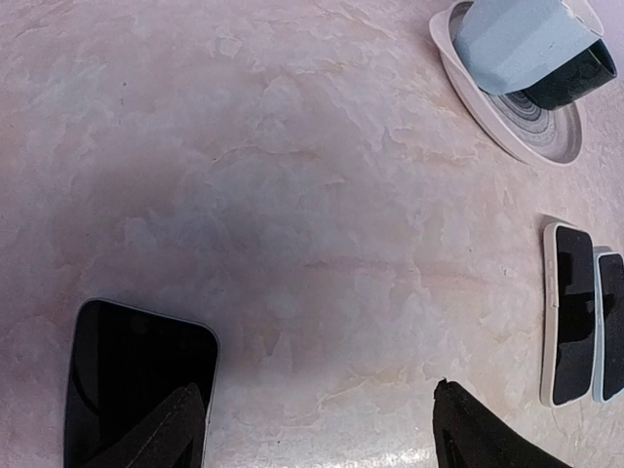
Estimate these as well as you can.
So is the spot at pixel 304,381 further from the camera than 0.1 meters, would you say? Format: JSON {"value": true}
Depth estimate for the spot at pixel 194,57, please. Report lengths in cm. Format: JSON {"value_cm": 18.9}
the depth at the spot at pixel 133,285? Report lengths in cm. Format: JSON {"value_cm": 15.2}
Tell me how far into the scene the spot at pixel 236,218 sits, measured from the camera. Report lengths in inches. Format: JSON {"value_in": 6.9}
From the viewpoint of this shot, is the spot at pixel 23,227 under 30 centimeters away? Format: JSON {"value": true}
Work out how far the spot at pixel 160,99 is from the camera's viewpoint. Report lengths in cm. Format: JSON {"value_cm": 17.7}
